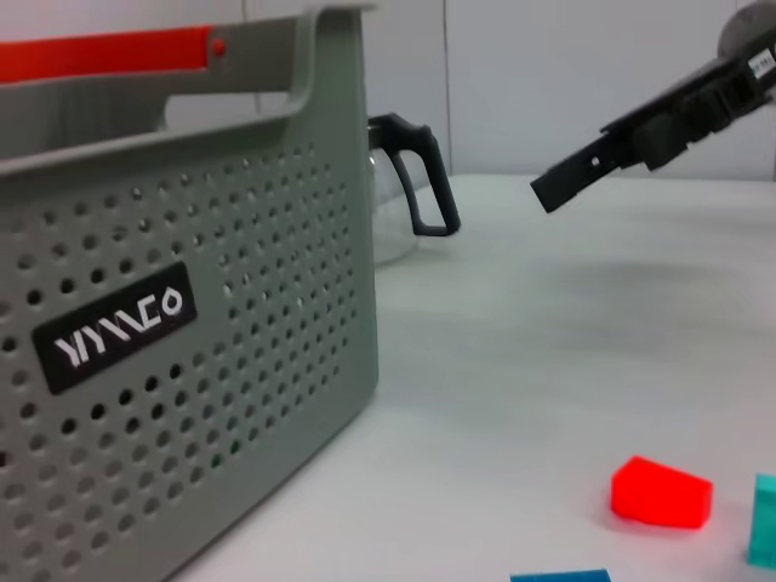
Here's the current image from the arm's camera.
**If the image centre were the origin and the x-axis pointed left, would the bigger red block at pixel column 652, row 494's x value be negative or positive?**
Negative

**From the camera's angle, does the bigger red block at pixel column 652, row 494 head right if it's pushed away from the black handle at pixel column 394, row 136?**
Yes

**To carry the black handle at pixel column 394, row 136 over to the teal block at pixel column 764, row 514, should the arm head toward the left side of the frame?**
No

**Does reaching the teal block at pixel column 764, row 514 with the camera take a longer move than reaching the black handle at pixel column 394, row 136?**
No

